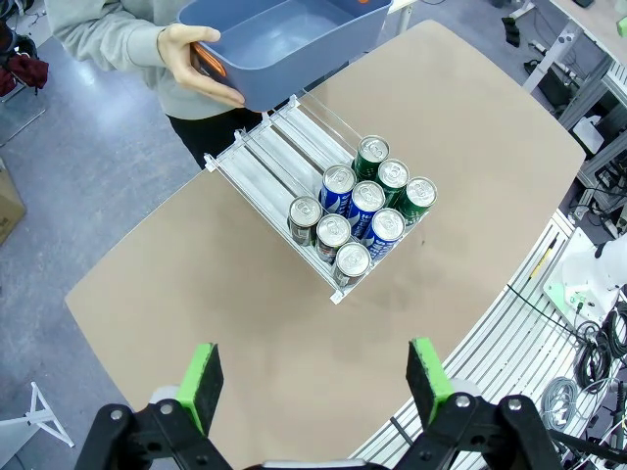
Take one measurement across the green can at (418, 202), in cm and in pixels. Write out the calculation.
Real span ~ 4.8 cm
Edges: (404, 191), (428, 210)
Apparent span = sqrt((428 - 404)**2 + (210 - 191)**2) = 31 px
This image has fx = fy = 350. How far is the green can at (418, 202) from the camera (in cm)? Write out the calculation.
Distance from the camera = focal length * real span / apparent span = 350 * 4.8 / 31 = 54.2 cm
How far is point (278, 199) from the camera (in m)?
0.669
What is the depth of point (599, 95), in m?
1.168
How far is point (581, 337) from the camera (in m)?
0.717
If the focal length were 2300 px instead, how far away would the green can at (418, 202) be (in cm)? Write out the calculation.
Distance from the camera = focal length * real span / apparent span = 2300 * 4.8 / 31 = 356.1 cm
